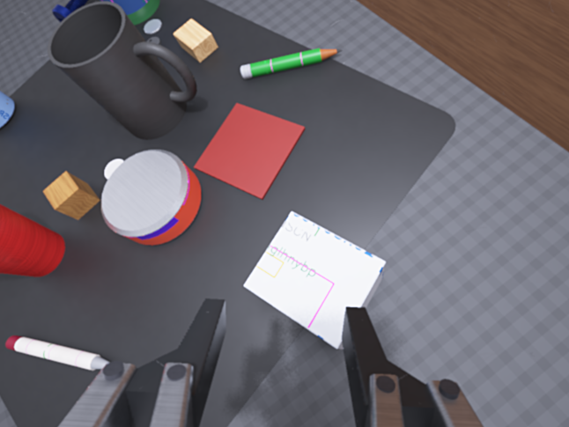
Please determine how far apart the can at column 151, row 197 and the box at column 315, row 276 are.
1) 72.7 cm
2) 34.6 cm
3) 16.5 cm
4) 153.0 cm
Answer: 3)
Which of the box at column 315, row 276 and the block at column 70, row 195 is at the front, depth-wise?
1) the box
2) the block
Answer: 1)
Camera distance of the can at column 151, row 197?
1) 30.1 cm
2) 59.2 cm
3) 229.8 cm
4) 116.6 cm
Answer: 1)
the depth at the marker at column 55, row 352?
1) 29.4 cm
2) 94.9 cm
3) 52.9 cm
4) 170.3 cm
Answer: 1)
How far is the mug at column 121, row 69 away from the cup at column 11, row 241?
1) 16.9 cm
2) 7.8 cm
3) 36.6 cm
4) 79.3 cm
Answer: 1)
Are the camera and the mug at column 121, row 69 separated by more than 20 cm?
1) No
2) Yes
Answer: 2)
